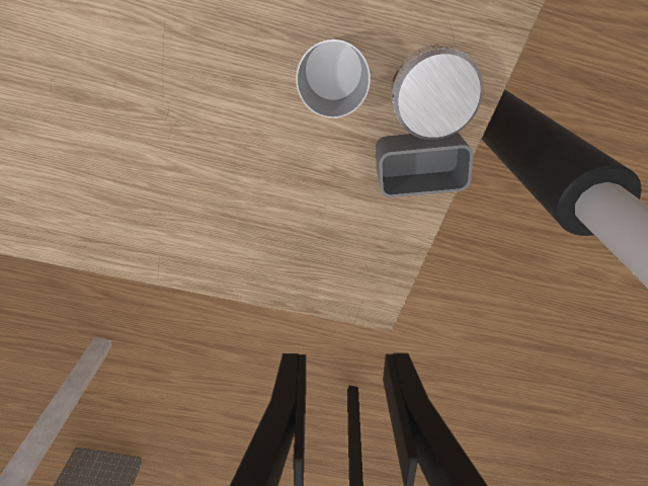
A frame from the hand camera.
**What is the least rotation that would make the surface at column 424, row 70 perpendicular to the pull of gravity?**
0°

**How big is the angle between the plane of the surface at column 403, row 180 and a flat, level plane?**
89°

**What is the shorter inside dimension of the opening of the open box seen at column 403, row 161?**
4 cm

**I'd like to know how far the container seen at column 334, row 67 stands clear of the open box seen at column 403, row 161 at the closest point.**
5 cm

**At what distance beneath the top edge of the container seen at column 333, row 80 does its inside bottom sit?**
5 cm

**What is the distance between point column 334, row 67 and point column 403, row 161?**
13 cm

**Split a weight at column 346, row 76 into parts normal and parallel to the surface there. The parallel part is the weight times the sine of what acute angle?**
0°

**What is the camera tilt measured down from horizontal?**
57°

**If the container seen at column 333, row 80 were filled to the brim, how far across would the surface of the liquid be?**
6 cm

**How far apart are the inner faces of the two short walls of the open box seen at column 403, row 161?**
9 cm

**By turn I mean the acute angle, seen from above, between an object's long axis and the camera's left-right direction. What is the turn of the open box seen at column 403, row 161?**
6°

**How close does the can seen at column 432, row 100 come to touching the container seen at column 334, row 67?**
3 cm

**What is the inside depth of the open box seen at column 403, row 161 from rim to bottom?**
5 cm

